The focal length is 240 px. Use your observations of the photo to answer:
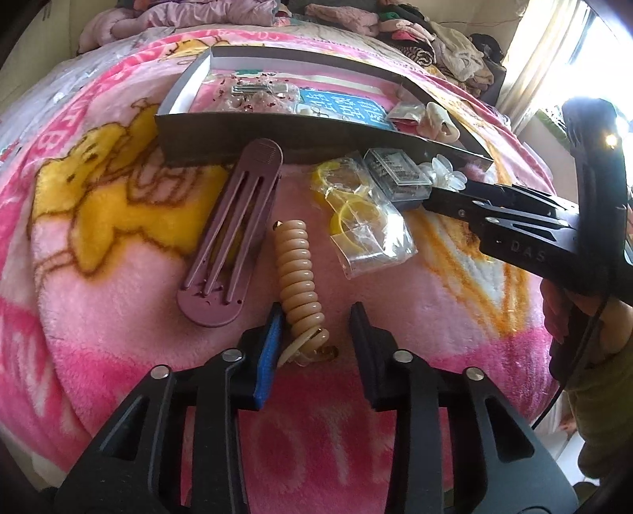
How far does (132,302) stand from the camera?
0.090 m

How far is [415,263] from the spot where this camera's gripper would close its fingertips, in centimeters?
6.9

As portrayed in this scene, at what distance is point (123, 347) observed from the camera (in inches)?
3.06

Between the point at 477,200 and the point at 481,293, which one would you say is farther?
the point at 481,293

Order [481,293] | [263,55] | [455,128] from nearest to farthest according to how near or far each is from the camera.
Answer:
1. [481,293]
2. [455,128]
3. [263,55]

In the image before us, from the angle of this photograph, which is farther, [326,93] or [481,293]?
[326,93]

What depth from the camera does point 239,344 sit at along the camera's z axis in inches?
3.37

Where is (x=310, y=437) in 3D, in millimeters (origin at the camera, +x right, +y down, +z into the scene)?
(-2, 83, 86)

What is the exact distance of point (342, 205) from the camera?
12.9cm

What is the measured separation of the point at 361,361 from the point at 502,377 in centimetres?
13.3

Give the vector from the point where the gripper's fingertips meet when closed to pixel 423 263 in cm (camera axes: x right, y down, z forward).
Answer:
(6.9, -2.8, 1.5)

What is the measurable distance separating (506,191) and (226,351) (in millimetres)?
220

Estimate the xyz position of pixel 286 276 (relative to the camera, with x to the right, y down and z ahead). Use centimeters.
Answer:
(-1.4, 1.1, 11.0)

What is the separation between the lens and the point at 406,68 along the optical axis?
579 millimetres

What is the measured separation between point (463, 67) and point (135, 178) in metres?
1.884

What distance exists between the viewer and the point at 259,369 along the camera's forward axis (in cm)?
7.2

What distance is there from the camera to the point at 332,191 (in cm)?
13.5

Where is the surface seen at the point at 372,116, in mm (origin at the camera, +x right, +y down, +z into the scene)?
(62, -150, 233)

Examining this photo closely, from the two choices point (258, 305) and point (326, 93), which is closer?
point (258, 305)

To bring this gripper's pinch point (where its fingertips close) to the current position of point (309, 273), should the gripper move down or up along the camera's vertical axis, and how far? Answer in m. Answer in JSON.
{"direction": "up", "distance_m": 0.025}

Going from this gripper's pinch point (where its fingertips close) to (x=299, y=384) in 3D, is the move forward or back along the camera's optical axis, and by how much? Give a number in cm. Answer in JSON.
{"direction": "back", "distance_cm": 3.3}

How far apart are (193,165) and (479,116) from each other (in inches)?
27.59

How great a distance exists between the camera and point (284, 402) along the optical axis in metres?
0.092

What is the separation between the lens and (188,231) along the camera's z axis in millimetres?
117

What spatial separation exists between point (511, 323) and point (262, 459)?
195 mm

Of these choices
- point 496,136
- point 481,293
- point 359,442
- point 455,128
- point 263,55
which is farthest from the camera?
point 496,136

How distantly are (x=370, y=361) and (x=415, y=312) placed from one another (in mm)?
65
